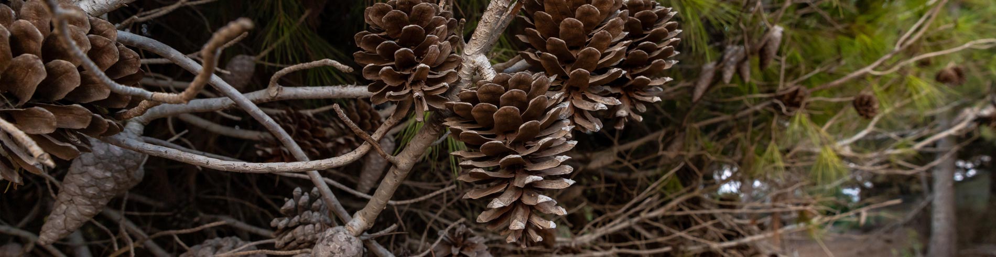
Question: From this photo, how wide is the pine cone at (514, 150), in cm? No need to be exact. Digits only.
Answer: 7

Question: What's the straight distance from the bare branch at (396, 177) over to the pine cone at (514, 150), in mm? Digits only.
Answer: 92

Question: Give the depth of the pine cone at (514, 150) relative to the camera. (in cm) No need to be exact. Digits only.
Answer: 37

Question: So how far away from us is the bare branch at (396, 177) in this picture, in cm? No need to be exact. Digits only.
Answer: 42

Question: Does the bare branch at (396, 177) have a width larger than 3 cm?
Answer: nope

